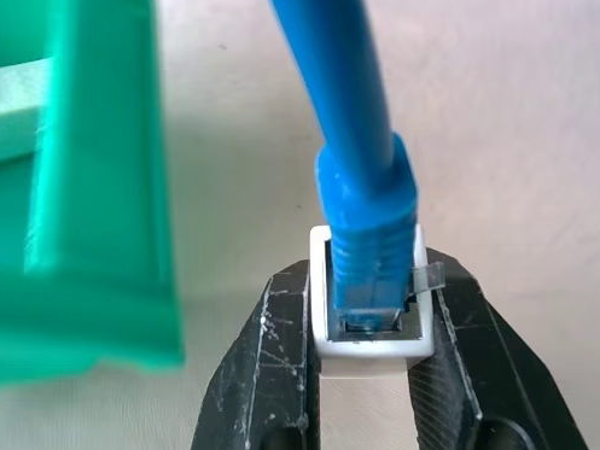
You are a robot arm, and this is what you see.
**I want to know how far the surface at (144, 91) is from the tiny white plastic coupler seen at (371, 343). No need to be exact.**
90 millimeters or so.

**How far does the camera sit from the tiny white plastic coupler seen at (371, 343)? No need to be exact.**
72 millimeters, roughly.

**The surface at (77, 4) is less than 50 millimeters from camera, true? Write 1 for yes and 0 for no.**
0

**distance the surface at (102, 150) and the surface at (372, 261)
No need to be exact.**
Somewhere around 70 millimeters.

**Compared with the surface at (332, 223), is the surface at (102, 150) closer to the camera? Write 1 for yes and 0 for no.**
0

